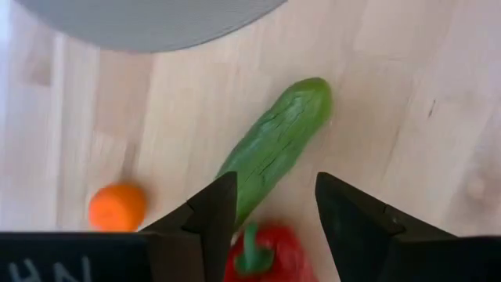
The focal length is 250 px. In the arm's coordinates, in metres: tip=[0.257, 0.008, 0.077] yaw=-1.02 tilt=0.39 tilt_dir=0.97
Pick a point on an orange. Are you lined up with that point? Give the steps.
Orange: at (117, 205)
Where the gripper would land: (282, 174)
Error right in the picture ≈ -0.123 m
Error up in the picture ≈ -0.027 m
Picture right, in the arm's axes = (cos(yaw), sin(yaw)) = (cos(-1.02), sin(-1.02)) = (0.523, -0.852)
Picture up, in the arm's axes = (-sin(yaw), cos(yaw)) = (0.852, 0.523)
Move = error right * picture right + error up * picture up = -0.123 * (0.523, -0.852) + (-0.027) * (0.852, 0.523) = (-0.087, 0.091) m
Target = tip + move = (0.257, 0.008) + (-0.087, 0.091) = (0.170, 0.099) m
Length of the move = sqrt((-0.087)^2 + 0.091^2) = 0.126 m
Lined up (within 0.02 m)? 0.126 >= 0.02, so no
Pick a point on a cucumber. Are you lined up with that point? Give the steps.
Cucumber: at (279, 145)
Where the gripper would land: (282, 174)
Error right in the picture ≈ -0.001 m
Error up in the picture ≈ 0.018 m
Picture right, in the arm's axes = (cos(yaw), sin(yaw)) = (cos(-1.02), sin(-1.02)) = (0.523, -0.852)
Picture up, in the arm's axes = (-sin(yaw), cos(yaw)) = (0.852, 0.523)
Move = error right * picture right + error up * picture up = -0.001 * (0.523, -0.852) + 0.018 * (0.852, 0.523) = (0.015, 0.010) m
Target = tip + move = (0.257, 0.008) + (0.015, 0.010) = (0.272, 0.018) m
Length of the move = sqrt(0.015^2 + 0.010^2) = 0.018 m
Lined up (within 0.02 m)? 0.018 < 0.02, so yes
